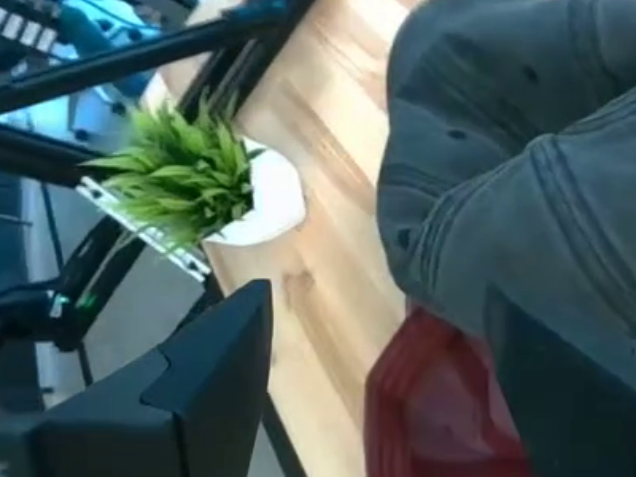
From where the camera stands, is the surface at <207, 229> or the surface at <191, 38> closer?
surface at <207, 229>

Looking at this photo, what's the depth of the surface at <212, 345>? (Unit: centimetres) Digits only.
7.7

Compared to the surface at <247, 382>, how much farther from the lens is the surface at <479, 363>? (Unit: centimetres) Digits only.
22.5

